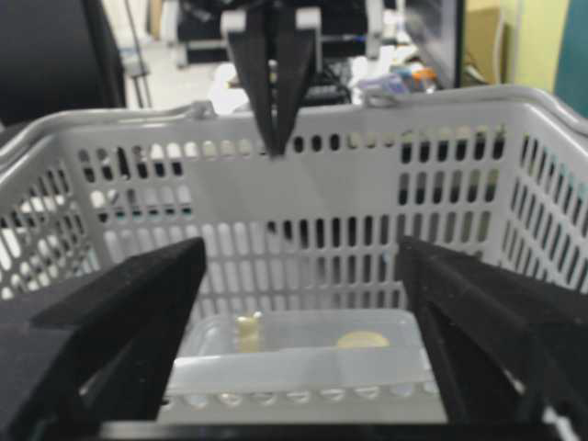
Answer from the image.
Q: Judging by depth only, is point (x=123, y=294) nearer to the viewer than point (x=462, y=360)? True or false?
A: True.
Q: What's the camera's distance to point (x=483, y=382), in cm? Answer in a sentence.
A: Its depth is about 12.0 centimetres.
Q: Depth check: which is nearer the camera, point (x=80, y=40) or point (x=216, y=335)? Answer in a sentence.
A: Point (x=216, y=335) is closer.
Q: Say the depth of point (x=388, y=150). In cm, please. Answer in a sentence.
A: The camera is 49.4 centimetres from point (x=388, y=150).
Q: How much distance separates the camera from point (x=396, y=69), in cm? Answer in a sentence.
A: Point (x=396, y=69) sits about 131.6 centimetres away.
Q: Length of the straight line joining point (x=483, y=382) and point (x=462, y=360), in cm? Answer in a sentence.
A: It comes to 0.6 centimetres.
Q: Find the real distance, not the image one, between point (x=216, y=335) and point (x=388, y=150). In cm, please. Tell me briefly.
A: Estimated: 21.2 centimetres.
